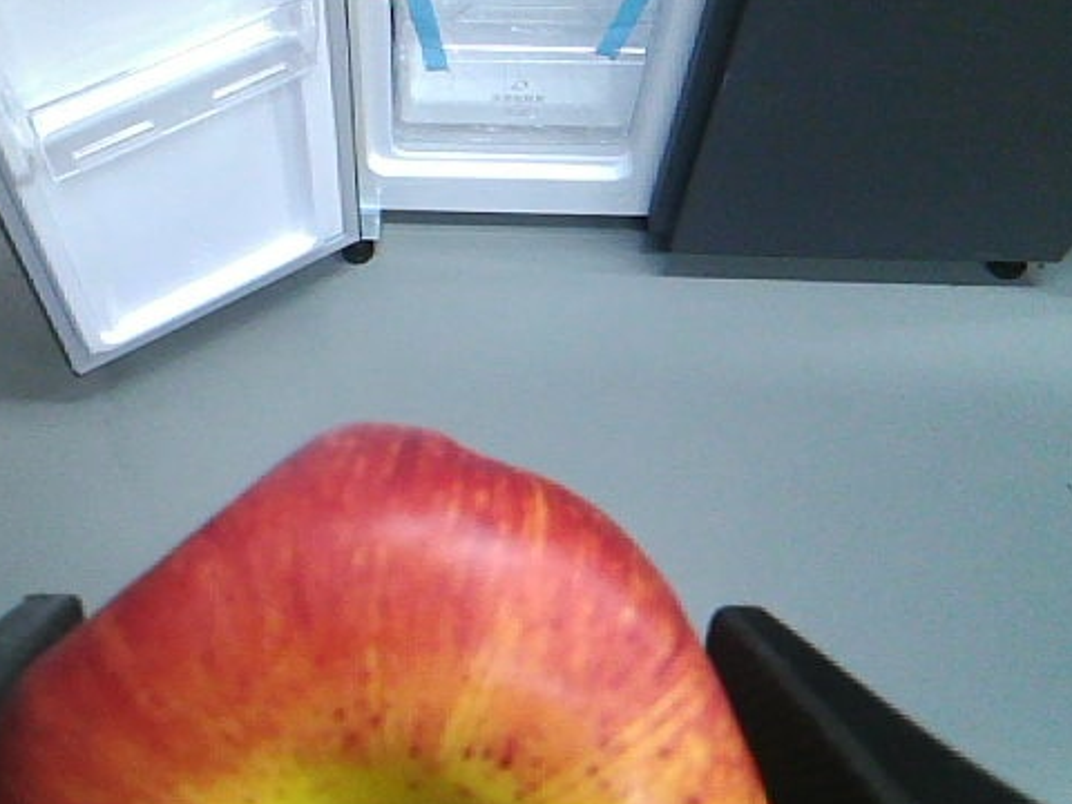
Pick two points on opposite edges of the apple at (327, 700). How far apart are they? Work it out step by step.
True span ≈ 6.1 cm
Opposite edges: (14, 700), (726, 700)
Span in pixels = 726 - 14 = 712 px
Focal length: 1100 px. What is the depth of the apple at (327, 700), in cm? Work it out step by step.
Depth = focal length * true span / span in pixels = 1100 * 6.1 / 712 = 9.4 cm
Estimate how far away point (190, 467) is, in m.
1.242
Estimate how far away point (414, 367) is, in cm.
130.8
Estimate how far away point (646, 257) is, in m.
1.387
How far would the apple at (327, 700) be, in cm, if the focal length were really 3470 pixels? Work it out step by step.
Depth = focal length * true span / span in pixels = 3470 * 6.1 / 712 = 29.7 cm
